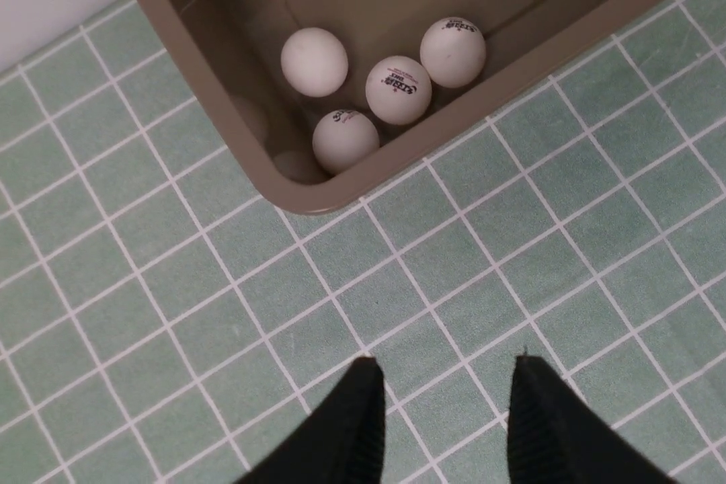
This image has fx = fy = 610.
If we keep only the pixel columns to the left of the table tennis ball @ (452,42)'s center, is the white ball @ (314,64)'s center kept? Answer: Yes
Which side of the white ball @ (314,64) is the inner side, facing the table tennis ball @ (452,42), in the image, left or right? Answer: Right
